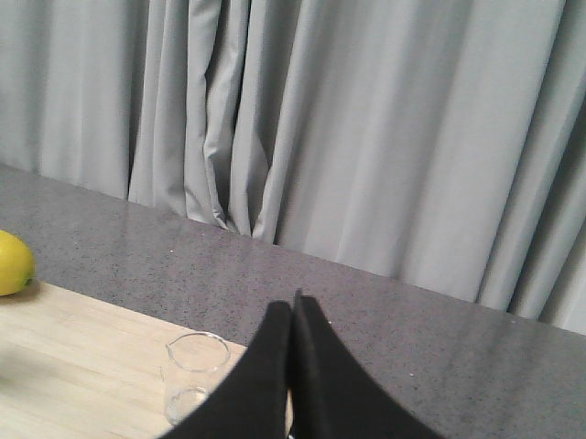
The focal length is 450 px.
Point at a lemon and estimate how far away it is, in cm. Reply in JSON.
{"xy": [16, 261], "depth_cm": 45.3}
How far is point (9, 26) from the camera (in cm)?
79.6
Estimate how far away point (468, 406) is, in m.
0.483
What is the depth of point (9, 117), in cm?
85.0
